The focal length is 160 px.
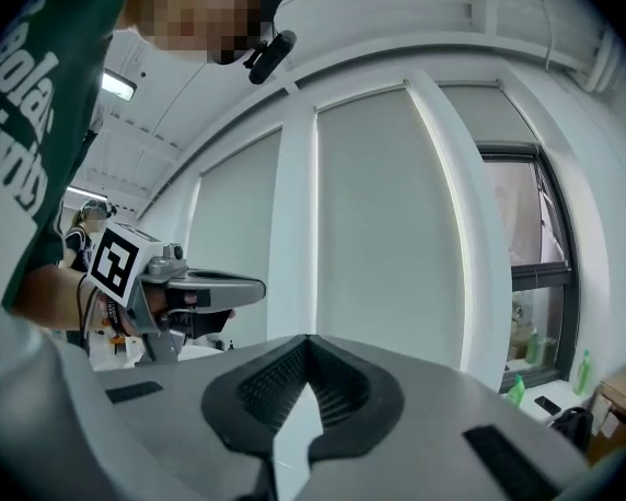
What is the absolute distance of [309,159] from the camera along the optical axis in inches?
39.48

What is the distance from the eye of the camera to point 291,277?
82.2cm

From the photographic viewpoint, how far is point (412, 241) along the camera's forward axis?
73.9 cm

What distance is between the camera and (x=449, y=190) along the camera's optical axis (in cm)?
67.0

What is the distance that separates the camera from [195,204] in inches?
67.74

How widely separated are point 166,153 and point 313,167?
2.25m

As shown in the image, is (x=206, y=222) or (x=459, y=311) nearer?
(x=459, y=311)

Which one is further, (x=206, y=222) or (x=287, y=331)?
(x=206, y=222)

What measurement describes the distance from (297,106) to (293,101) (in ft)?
0.38

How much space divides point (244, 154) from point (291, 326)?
1.58 metres

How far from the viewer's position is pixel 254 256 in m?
1.12

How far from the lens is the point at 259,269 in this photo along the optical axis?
42.61 inches

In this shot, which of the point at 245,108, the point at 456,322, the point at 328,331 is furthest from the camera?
the point at 245,108

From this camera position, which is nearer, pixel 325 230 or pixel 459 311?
pixel 459 311

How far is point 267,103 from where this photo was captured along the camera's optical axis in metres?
1.33

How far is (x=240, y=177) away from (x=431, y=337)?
5.897 ft

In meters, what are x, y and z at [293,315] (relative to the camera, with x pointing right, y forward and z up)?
(-0.093, 0.777, -0.318)

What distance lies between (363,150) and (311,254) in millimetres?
723

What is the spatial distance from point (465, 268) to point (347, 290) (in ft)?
1.92

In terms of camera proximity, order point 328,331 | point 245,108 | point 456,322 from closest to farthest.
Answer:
1. point 456,322
2. point 328,331
3. point 245,108

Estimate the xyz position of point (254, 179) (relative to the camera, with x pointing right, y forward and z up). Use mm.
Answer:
(-490, 1285, 593)

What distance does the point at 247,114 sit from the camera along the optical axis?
141.9cm

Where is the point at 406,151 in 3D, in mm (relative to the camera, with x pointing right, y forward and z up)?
(536, 794, 565)
